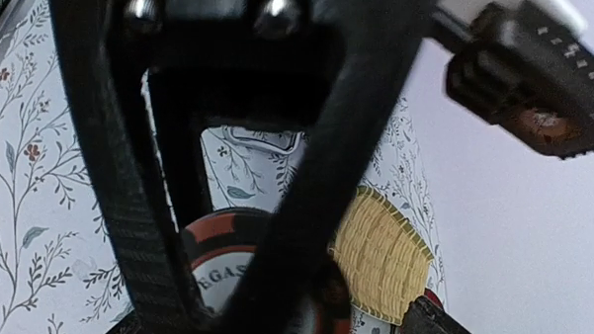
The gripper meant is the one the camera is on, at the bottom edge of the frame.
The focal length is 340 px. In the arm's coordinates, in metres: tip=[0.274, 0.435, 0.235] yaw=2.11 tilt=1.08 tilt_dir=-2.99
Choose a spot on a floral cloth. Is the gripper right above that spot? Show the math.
Floral cloth: at (43, 292)
Going straight down, the gripper lands at: (135, 312)
Error right in the image: about -0.082 m
Error up in the image: about 0.003 m
Image right, in the arm's axes = (cos(yaw), sin(yaw)) = (cos(2.11), sin(2.11)) = (-0.513, 0.858)
Image up, in the arm's axes = (-sin(yaw), cos(yaw)) = (-0.858, -0.513)
Move = error right * image right + error up * image up = -0.082 * (-0.513, 0.858) + 0.003 * (-0.858, -0.513) = (0.039, -0.072) m
Target = tip + move = (0.274, 0.435) + (0.039, -0.072) = (0.313, 0.363) m
Length of the move = sqrt(0.039^2 + (-0.072)^2) = 0.082 m
Lined up (within 0.02 m)? 0.082 >= 0.02, so no
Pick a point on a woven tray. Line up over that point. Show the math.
Woven tray: at (383, 258)
Going straight down, the gripper lands at: (135, 312)
Error right in the image: about 0.327 m
Error up in the image: about 0.079 m
Image right, in the arm's axes = (cos(yaw), sin(yaw)) = (cos(2.11), sin(2.11)) = (-0.513, 0.858)
Image up, in the arm's axes = (-sin(yaw), cos(yaw)) = (-0.858, -0.513)
Move = error right * image right + error up * image up = 0.327 * (-0.513, 0.858) + 0.079 * (-0.858, -0.513) = (-0.236, 0.240) m
Target = tip + move = (0.274, 0.435) + (-0.236, 0.240) = (0.038, 0.675) m
Length of the move = sqrt((-0.236)^2 + 0.240^2) = 0.337 m
Lined up to begin with (within 0.02 m)? 0.337 >= 0.02, so no
